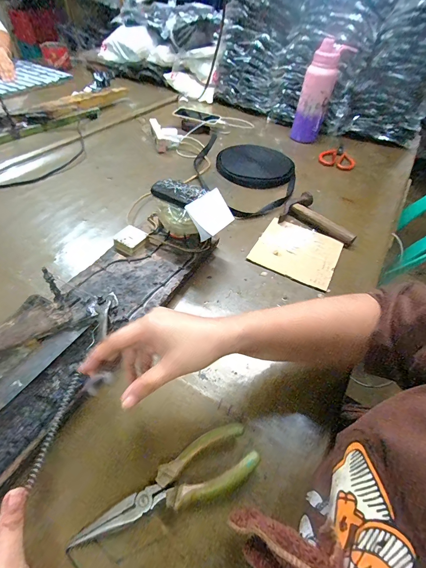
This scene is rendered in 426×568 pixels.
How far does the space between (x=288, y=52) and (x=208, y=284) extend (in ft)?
2.75

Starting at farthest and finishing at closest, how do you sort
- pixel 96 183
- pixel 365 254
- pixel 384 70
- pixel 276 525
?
1. pixel 384 70
2. pixel 96 183
3. pixel 365 254
4. pixel 276 525

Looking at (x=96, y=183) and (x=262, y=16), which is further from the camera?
(x=262, y=16)

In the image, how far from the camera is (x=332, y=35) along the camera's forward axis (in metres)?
0.80

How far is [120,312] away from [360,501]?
33.5 cm

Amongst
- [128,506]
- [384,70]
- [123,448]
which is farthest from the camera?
[384,70]

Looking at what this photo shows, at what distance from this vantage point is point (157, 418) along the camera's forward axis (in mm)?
356

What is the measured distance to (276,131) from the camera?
103.5 cm

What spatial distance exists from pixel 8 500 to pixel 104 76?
1.35 metres

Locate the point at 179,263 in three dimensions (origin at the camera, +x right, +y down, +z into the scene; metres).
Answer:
(-0.058, -0.036, 0.493)

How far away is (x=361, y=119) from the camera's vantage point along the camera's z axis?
3.069 feet

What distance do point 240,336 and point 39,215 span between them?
530mm

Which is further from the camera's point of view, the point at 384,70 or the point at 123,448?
the point at 384,70

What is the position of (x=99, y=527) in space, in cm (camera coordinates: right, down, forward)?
(-11.2, 23.9, 28.2)

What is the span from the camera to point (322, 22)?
78.6cm

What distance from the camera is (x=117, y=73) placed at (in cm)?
116.5

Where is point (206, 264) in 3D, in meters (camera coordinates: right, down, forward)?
(-0.012, -0.037, 0.526)

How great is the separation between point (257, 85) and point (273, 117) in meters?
0.11

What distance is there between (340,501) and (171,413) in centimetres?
20.2

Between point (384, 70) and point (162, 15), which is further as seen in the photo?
point (162, 15)

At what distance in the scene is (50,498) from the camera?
11.50 inches

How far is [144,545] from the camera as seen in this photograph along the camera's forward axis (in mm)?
278

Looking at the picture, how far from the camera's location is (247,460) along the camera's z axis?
0.32 meters
